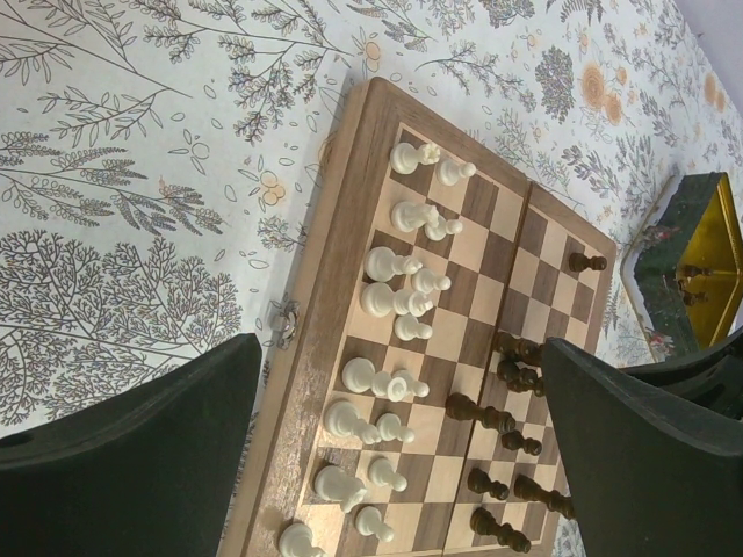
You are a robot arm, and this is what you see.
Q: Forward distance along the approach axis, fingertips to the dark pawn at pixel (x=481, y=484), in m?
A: 0.033 m.
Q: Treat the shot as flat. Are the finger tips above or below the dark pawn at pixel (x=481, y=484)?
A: Above.
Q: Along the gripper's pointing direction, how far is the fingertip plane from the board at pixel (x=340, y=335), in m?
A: 0.070 m.
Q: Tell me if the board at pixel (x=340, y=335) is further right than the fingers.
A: No.
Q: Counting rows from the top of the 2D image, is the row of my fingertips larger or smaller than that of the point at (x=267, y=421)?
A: Smaller.
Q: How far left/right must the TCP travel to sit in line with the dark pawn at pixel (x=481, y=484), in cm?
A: Right: 5.1 cm.
